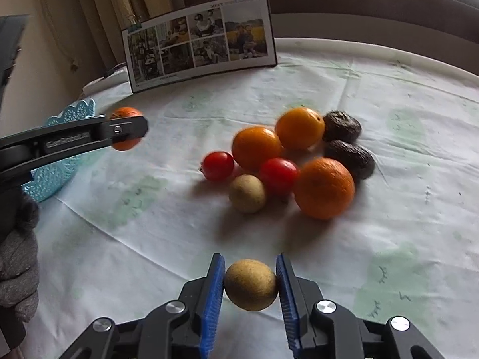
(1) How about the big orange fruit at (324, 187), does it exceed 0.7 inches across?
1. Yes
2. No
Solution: 1
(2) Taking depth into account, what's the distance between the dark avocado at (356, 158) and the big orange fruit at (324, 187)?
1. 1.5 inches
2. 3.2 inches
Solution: 1
